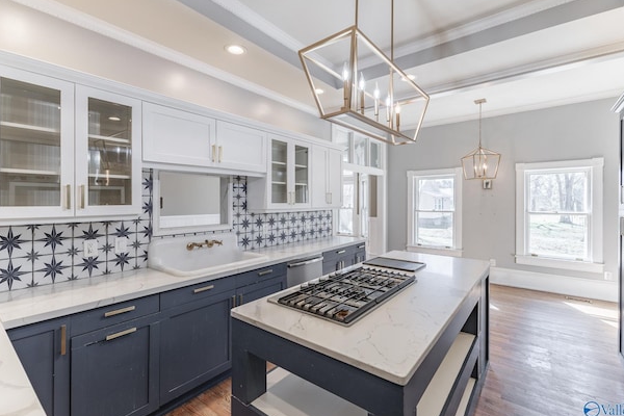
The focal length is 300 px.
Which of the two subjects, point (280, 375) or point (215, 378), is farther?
point (215, 378)

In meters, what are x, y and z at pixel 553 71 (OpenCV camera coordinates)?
(2.37, -1.34, 2.91)

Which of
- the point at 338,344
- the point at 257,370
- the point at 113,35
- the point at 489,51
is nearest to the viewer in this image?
the point at 338,344

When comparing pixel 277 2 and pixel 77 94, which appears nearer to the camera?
pixel 77 94

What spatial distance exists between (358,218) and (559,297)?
3190 mm

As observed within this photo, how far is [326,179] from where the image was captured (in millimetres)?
3912

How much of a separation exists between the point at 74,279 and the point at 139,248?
46 centimetres

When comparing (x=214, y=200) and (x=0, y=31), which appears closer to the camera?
(x=0, y=31)

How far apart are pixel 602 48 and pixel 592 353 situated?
9.01 ft

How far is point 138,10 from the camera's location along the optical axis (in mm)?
2053

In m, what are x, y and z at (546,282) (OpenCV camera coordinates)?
(3.56, 1.13, 4.58)

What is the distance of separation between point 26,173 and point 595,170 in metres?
6.10

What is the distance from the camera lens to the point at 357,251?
4111mm

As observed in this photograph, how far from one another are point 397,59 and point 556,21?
4.17 feet

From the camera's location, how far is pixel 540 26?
7.63ft

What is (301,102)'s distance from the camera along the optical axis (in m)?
3.93

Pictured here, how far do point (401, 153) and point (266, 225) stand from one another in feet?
11.4

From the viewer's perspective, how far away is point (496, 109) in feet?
15.6

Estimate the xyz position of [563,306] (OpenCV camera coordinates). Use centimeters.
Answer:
(332, 130, 400)

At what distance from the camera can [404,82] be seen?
3.51 m

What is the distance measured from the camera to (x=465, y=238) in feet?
17.1

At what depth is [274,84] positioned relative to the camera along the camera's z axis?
3.32 meters

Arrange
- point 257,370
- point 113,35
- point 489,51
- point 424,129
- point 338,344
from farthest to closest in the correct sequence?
point 424,129
point 489,51
point 113,35
point 257,370
point 338,344
